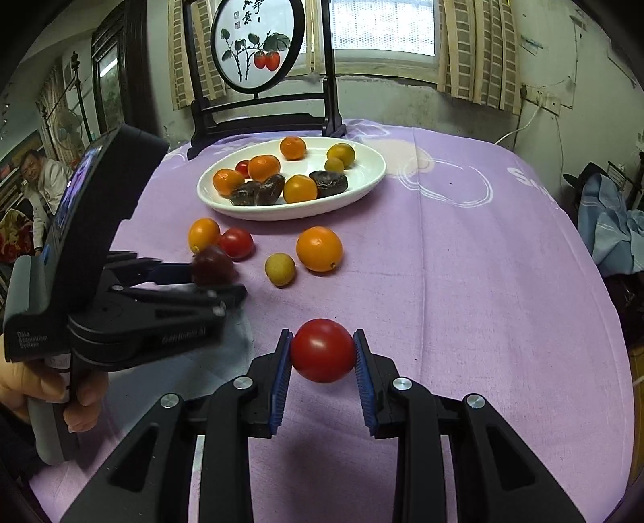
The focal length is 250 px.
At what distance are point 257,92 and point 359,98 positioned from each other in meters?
0.66

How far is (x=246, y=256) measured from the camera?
23.2 cm

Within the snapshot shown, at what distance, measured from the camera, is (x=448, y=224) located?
0.24m

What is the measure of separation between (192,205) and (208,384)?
26.7cm

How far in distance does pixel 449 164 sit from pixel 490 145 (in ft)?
0.76

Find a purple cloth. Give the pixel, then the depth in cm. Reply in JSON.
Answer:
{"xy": [463, 249], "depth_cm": 21.5}

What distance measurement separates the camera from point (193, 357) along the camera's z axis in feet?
0.53

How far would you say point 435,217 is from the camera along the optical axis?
0.821 ft

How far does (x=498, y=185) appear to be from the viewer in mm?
298

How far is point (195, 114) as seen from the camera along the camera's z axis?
462mm

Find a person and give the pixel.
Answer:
[44,181]

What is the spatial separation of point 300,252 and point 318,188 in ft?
0.34

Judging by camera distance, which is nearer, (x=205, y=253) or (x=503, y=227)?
(x=205, y=253)

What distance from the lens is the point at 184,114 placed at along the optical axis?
43.31 inches

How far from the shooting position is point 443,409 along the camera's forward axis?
0.221 feet

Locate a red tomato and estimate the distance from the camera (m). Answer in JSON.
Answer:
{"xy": [323, 349], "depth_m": 0.101}

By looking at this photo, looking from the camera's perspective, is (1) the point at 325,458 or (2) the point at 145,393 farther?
(2) the point at 145,393

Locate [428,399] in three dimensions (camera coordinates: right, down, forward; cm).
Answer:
(3.4, 4.1, 6.8)

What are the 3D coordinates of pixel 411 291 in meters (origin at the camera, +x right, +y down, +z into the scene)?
(0.071, 0.014, 0.191)

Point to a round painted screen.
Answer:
(258, 43)

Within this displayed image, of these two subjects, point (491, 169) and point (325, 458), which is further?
point (491, 169)
